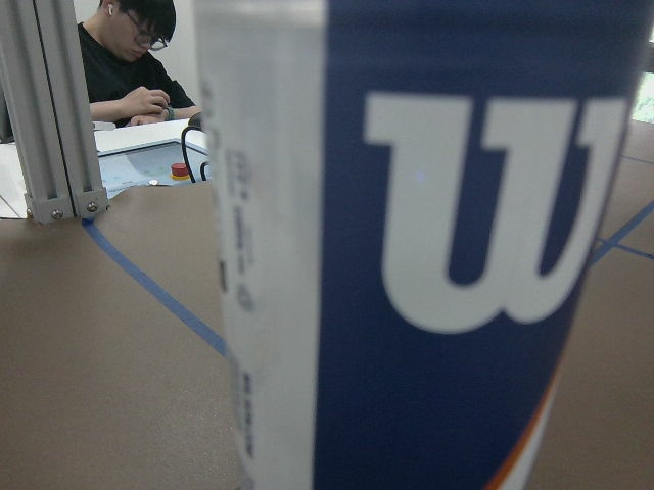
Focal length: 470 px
Compute the depth of the point at [150, 393] in camera coordinates.
(1) 131 mm
(2) 277 mm
(3) 586 mm
(4) 1239 mm
Answer:
2
Assess if the point at [134, 246] is at a larger distance from the camera than the point at [120, 104].
(1) Yes
(2) No
Answer:
2
closer one? the point at [562, 454] / the point at [25, 141]
(1) the point at [25, 141]
(2) the point at [562, 454]
Answer:
2
